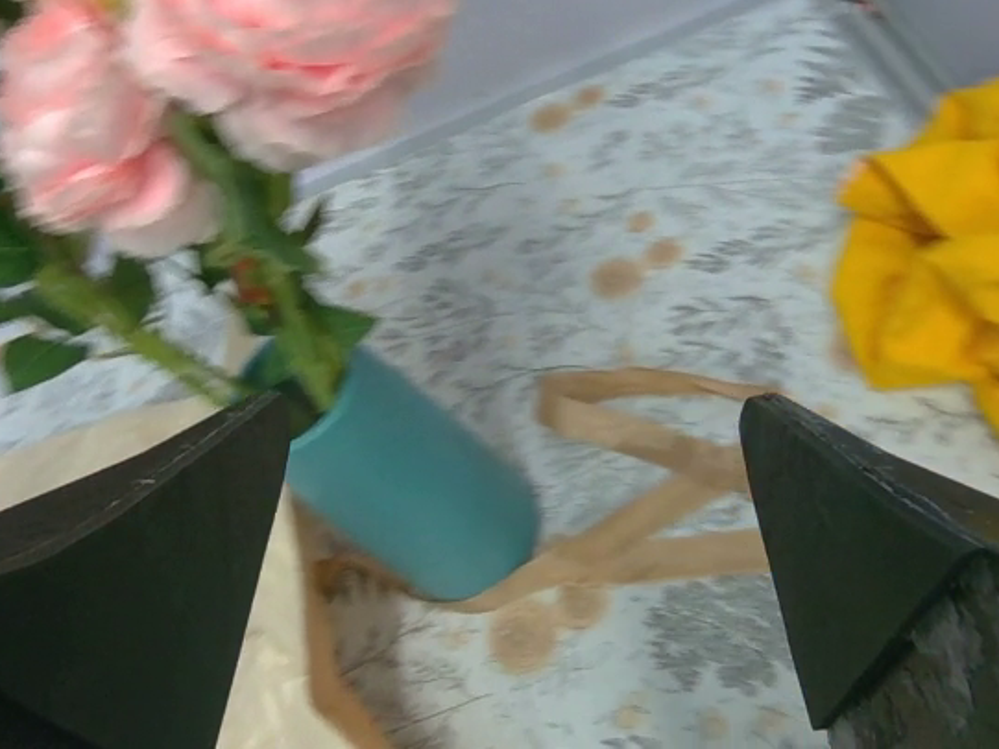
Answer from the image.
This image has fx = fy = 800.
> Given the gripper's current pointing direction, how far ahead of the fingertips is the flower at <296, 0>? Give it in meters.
About 0.068 meters along the axis.
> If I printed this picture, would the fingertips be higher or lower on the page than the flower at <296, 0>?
The fingertips are lower in the picture.
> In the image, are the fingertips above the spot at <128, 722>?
Yes.
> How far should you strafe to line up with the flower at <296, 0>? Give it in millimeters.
About 44 millimeters to the left, I think.
